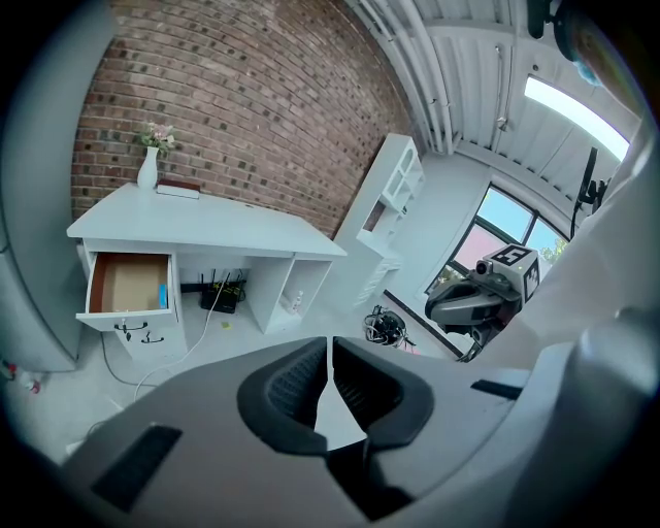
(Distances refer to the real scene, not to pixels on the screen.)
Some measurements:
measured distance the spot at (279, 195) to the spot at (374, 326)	1.79 m.
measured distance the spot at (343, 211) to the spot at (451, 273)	2.42 m.
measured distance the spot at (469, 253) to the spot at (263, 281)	3.47 m.
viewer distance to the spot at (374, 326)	1.84 m.
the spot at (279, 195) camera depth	1.25 m.
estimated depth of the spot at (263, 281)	1.13 m.
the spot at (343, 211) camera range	1.97 m.
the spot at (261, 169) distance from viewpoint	1.01 m.
